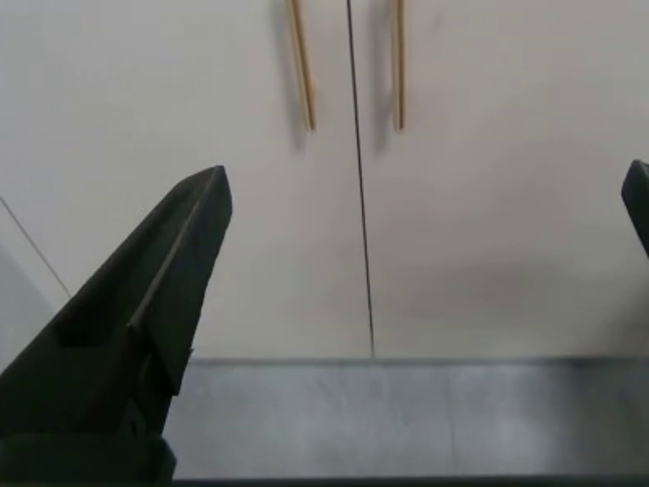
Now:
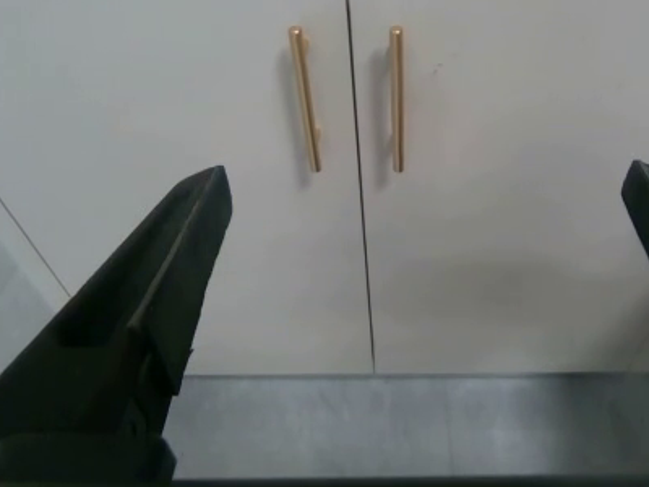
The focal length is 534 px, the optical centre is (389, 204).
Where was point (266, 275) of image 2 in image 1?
[260, 250]
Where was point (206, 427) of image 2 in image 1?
[199, 415]
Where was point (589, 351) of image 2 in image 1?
[598, 334]
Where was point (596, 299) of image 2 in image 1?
[605, 277]
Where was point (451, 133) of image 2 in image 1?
[455, 91]
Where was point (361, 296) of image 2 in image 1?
[359, 273]
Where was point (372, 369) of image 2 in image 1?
[371, 354]
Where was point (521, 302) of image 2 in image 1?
[527, 281]
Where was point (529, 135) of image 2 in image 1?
[538, 93]
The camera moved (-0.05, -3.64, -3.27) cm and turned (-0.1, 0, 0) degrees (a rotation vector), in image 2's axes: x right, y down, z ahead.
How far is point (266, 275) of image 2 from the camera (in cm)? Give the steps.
In image 1: (260, 250)
Lens distortion: small
Without the rotation = (260, 250) rotated by (0.1, 0, 0) degrees = (260, 249)
Disparity in y = 249 − 275 = -26 px
Pixels from centre = 249 − 204 = 45 px
Depth = (focal length × move down − pixels from centre × move ahead) / disparity = (534 × (-3.64) − 45 × (-3.27)) / (-26) = (-1943.76 − (-147.15)) / (-26) = -1796.61 / (-26) = 69.1 cm
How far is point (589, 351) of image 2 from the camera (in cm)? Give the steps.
In image 1: (598, 334)
Lens distortion: small
Without the rotation = (598, 334) rotated by (0.1, 0, 0) degrees = (598, 333)
Disparity in y = 333 − 351 = -18 px
Pixels from centre = 333 − 204 = 129 px
Depth = (focal length × move down − pixels from centre × move ahead) / disparity = (534 × (-3.64) − 129 × (-3.27)) / (-18) = (-1943.76 − (-421.83)) / (-18) = -1521.93 / (-18) = 84.6 cm
